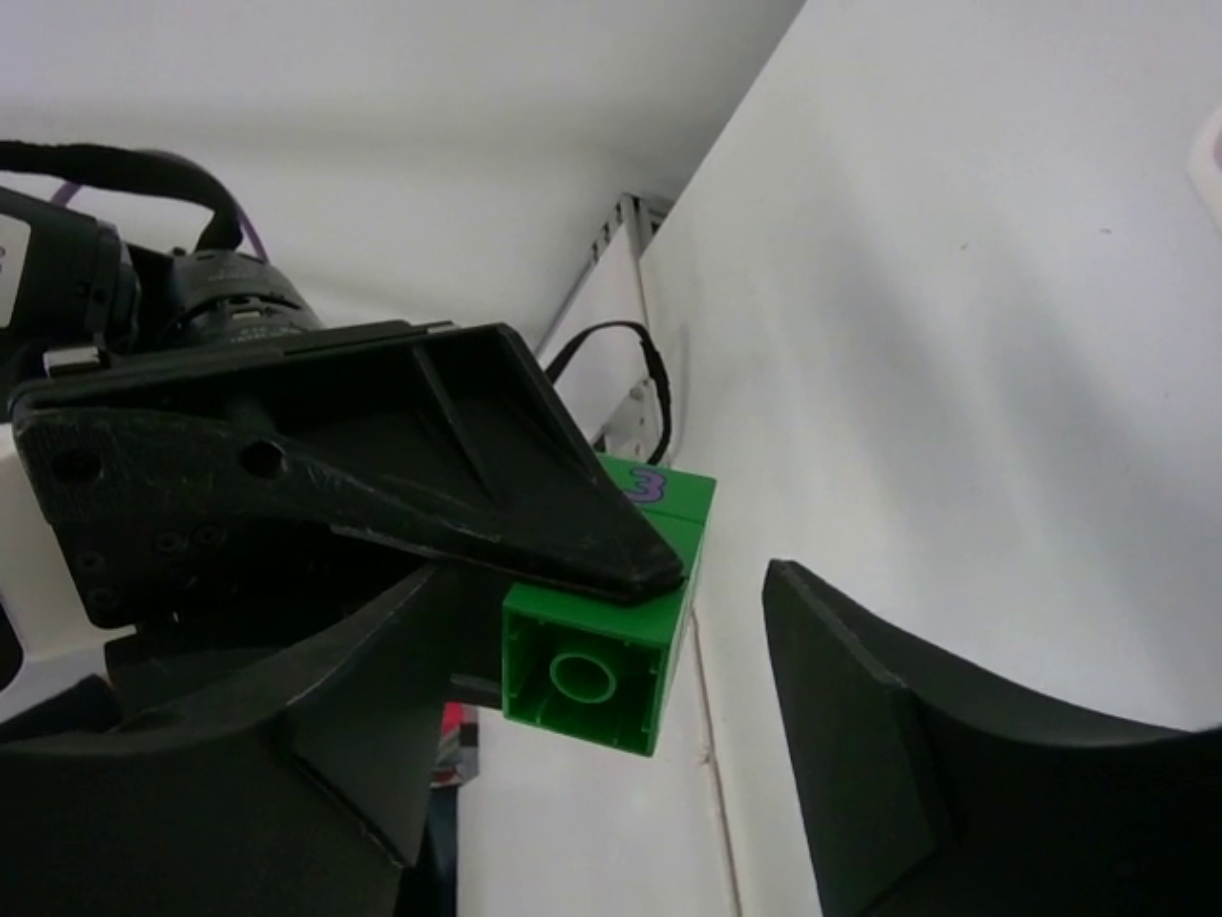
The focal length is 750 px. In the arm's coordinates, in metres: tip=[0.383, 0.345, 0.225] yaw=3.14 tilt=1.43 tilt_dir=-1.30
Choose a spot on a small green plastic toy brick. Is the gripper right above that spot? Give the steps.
Small green plastic toy brick: at (587, 667)
Where the gripper would land: (610, 576)
Gap right in the image: about -0.008 m
Gap up in the image: about -0.017 m
Image right, in the arm's axes = (cos(yaw), sin(yaw)) = (cos(3.14), sin(3.14)) = (-1.000, 0.002)
Image up, in the arm's axes = (-sin(yaw), cos(yaw)) = (-0.002, -1.000)
Move = gap right * image right + gap up * image up = -0.008 * (-1.000, 0.002) + (-0.017) * (-0.002, -1.000) = (0.008, 0.017) m
New position = tip + move = (0.383, 0.345) + (0.008, 0.017) = (0.391, 0.362) m
Length of the move = sqrt(0.008^2 + 0.017^2) = 0.019 m
Lined up (within 0.02 m)? 0.019 < 0.02, so yes
